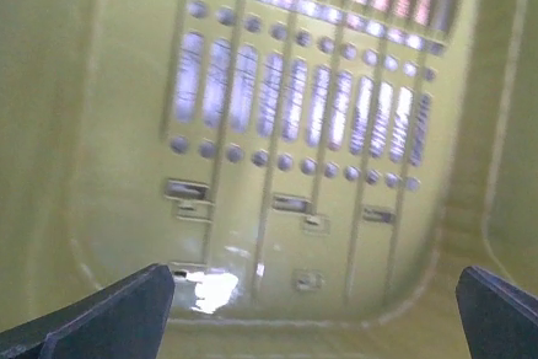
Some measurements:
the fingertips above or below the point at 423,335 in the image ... above
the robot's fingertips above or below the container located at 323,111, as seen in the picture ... below
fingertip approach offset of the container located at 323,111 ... 0.165 m
